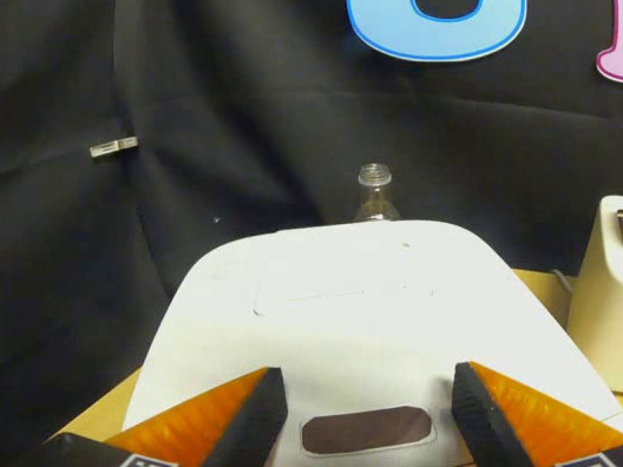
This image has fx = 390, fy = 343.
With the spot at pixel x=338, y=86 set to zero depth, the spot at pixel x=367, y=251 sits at -28.7 centimetres.
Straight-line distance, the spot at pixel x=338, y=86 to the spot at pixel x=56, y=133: 56.5 centimetres.
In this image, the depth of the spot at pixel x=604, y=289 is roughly 26.4 centimetres.
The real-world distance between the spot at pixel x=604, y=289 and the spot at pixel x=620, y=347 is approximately 6.8 centimetres.
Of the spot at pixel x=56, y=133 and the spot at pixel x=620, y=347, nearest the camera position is the spot at pixel x=620, y=347.
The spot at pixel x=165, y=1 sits 61.5 centimetres from the camera.
